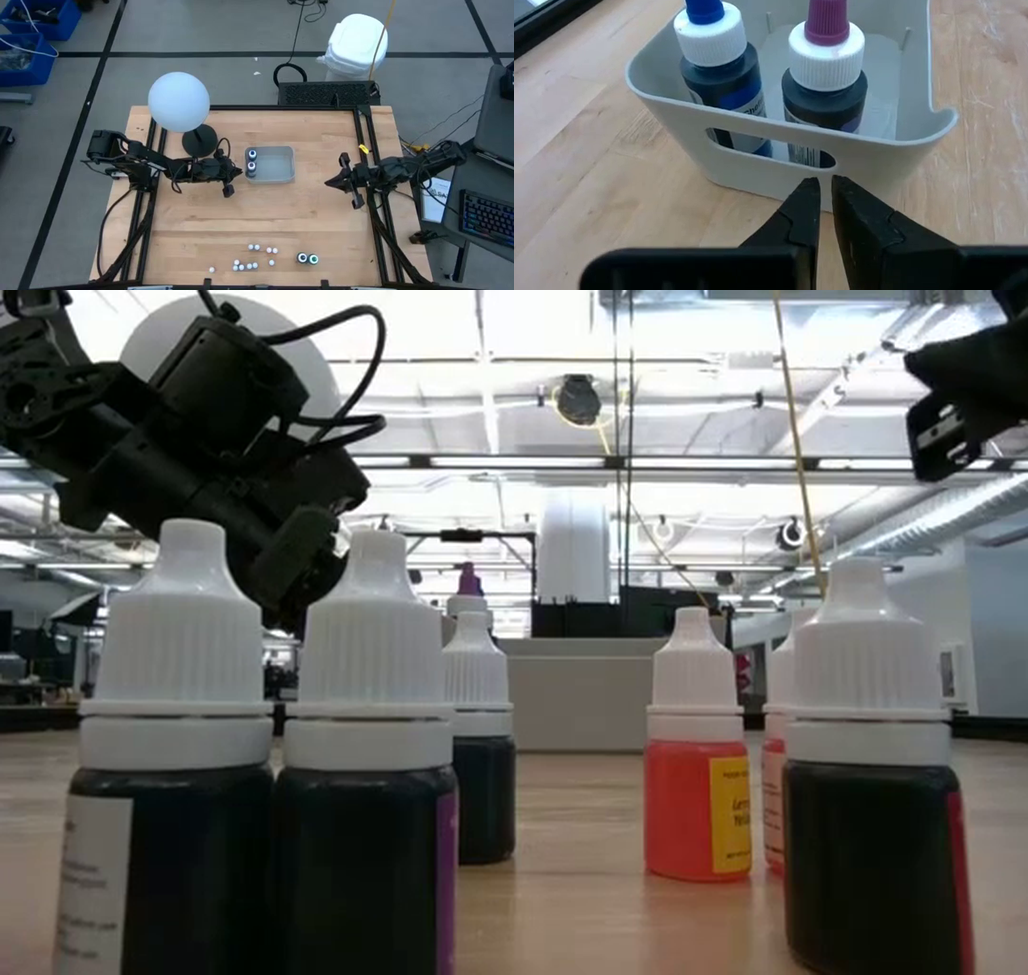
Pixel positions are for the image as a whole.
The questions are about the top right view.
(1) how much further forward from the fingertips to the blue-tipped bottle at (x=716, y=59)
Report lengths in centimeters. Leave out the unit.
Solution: 2
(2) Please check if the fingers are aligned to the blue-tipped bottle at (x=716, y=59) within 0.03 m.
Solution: no
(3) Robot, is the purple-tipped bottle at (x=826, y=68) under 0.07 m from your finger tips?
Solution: yes
